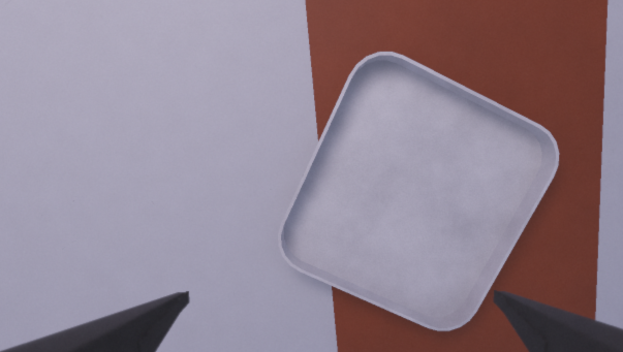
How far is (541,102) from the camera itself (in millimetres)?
253

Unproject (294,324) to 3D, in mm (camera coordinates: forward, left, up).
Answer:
(279, 12, -115)

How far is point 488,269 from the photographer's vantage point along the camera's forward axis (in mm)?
257

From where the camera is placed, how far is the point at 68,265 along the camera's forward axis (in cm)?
28.1

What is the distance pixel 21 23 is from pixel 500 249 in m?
0.360

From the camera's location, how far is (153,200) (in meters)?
0.273

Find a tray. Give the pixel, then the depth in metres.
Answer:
(416,192), 0.260 metres

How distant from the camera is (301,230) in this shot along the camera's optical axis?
0.876ft

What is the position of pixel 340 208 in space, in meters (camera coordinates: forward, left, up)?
(0.264, -0.021, -0.024)

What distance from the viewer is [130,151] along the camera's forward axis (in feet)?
0.887

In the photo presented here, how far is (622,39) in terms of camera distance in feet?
0.811

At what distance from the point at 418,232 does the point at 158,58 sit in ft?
0.711

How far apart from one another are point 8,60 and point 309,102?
20.3 centimetres

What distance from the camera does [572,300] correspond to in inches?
10.48

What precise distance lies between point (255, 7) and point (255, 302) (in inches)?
8.20
